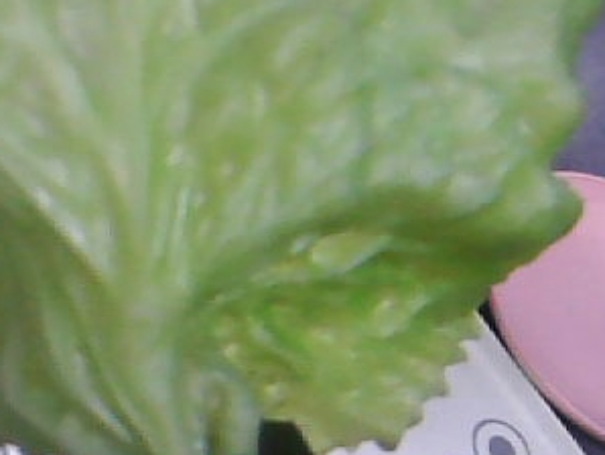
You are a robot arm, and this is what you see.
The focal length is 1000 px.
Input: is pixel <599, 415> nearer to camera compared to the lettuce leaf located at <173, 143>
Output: No
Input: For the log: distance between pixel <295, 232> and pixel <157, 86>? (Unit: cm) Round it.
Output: Between pixel <295, 232> and pixel <157, 86>, the distance is 2 centimetres.
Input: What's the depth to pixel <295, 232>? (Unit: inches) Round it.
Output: The range from the camera to pixel <295, 232> is 4 inches.
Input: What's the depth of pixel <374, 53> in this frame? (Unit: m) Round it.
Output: Seen from the camera, pixel <374, 53> lies at a depth of 0.11 metres.
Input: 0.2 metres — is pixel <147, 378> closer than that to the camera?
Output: Yes
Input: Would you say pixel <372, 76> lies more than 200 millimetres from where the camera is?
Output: No
